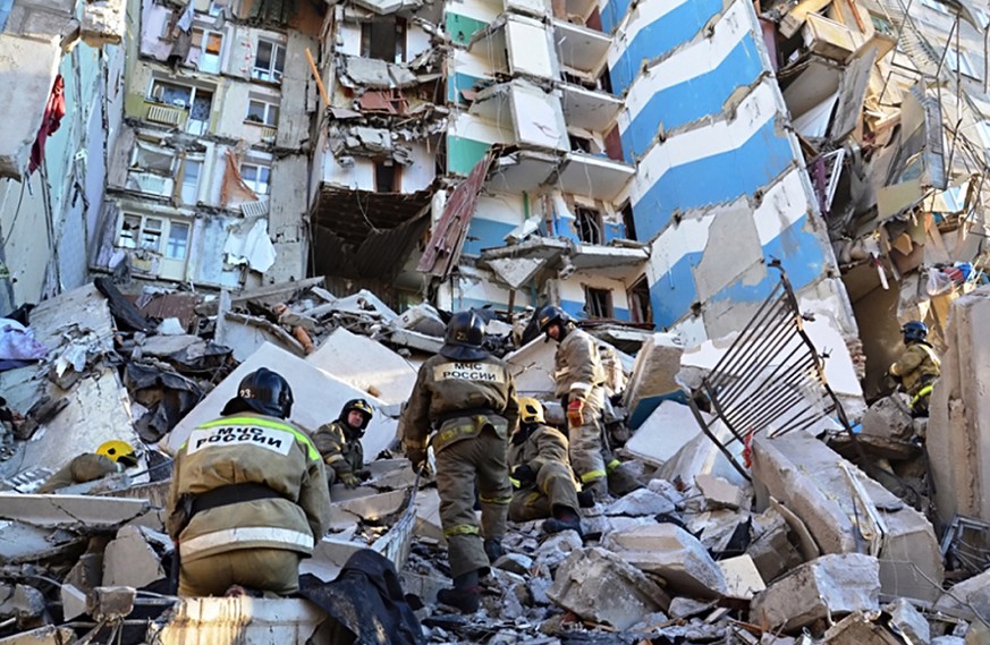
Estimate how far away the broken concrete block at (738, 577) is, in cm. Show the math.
Edges: (735, 556), (748, 600)
Actual span ≈ 24.7 cm
Span in the image = √((748 - 735)² + (600 - 556)²) = 46 px
Focal length ≈ 730 px
Distance from the camera = focal length · actual span / span in the image = 730 · 24.7 / 46 = 392.0 cm
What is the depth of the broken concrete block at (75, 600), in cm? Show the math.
Edges: (67, 583), (67, 621)
Actual span ≈ 18.3 cm
Span in the image = 621 - 583 = 38 px
Distance from the camera = focal length · actual span / span in the image = 730 · 18.3 / 38 = 351.6 cm
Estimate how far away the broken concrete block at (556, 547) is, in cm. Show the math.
Edges: (537, 564), (577, 533)
Actual span ≈ 34.5 cm
Span in the image = √((577 - 537)² + (564 - 533)²) = 51 px
Distance from the camera = focal length · actual span / span in the image = 730 · 34.5 / 51 = 493.8 cm
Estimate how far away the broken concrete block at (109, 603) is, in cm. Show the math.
Edges: (88, 603), (134, 603)
Actual span ≈ 14.9 cm
Span in the image = 134 - 88 = 46 px
Distance from the camera = focal length · actual span / span in the image = 730 · 14.9 / 46 = 236.5 cm
